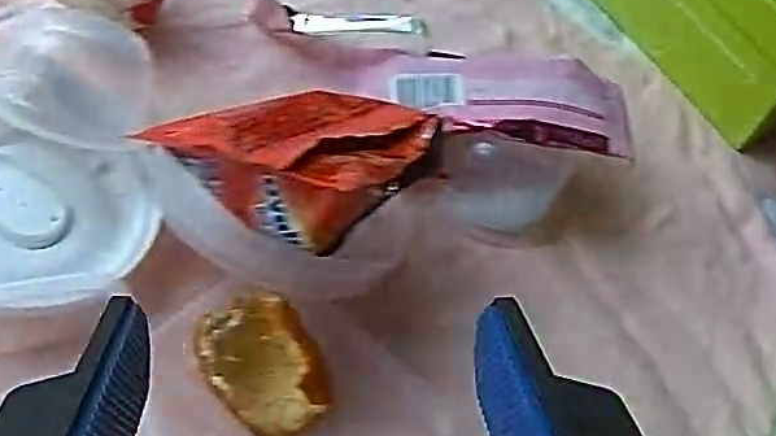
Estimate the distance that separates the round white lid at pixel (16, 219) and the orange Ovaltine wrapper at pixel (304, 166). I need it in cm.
~11 centimeters
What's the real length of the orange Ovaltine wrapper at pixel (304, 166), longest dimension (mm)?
~80 millimeters
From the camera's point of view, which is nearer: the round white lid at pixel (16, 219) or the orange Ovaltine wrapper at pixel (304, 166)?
the orange Ovaltine wrapper
